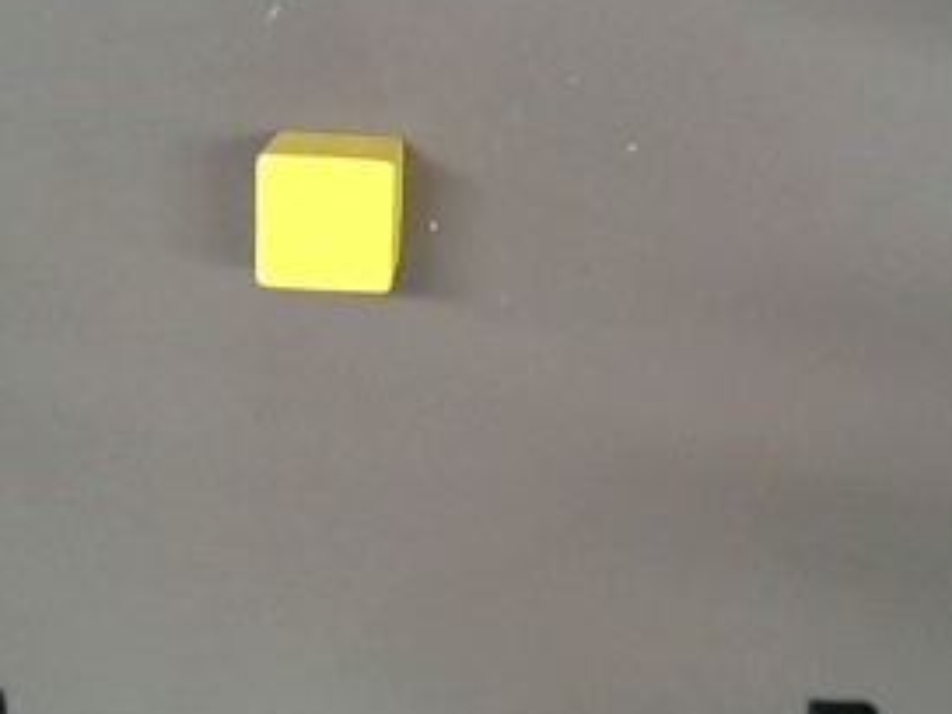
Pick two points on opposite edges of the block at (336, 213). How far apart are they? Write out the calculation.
Real size: about 5.1 cm
Edge pixels: (257, 213), (400, 213)
Size in the image = 400 - 257 = 143 px
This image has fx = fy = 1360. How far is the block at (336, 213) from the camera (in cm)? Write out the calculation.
Depth = focal length * real size / size in the image = 1360 * 5.1 / 143 = 48.5 cm
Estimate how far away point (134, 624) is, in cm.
58.5
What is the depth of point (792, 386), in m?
0.553
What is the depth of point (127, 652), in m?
0.589
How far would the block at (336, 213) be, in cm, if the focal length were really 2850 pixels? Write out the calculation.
Depth = focal length * real size / size in the image = 2850 * 5.1 / 143 = 101.6 cm
